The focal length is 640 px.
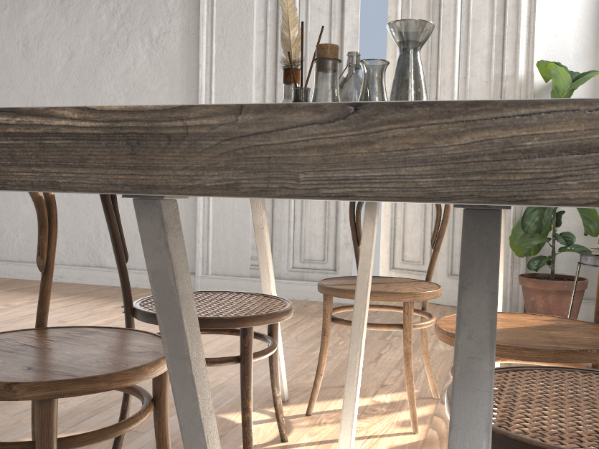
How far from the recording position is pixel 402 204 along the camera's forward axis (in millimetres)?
4736

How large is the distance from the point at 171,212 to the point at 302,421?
60.3 inches

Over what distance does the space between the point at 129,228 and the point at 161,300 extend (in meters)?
4.44

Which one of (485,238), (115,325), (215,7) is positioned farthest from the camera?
(215,7)

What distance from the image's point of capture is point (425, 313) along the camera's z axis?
230 cm

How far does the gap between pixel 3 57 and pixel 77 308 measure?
8.30 feet

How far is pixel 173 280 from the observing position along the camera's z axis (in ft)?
2.54

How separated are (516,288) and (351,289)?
2.43 metres

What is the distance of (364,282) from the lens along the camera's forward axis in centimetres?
183

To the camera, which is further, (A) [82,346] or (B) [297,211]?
(B) [297,211]

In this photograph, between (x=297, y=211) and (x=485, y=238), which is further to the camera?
(x=297, y=211)

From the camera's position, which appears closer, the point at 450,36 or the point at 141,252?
the point at 450,36

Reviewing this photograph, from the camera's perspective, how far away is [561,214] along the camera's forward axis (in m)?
3.78

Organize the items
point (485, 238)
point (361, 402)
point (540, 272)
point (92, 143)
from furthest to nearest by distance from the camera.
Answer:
point (540, 272) → point (361, 402) → point (485, 238) → point (92, 143)

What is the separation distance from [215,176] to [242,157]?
11 millimetres

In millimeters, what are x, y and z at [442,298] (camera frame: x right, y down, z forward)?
(1023, 527, 4516)

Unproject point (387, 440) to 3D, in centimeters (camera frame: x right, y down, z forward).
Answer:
(27, 67, 196)

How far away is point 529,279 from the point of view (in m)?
3.64

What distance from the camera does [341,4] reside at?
14.8 ft

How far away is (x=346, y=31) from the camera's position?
449cm

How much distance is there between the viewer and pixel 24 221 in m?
5.38

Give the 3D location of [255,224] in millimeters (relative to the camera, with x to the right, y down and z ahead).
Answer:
(-143, 1, 2061)

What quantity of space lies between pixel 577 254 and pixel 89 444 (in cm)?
365
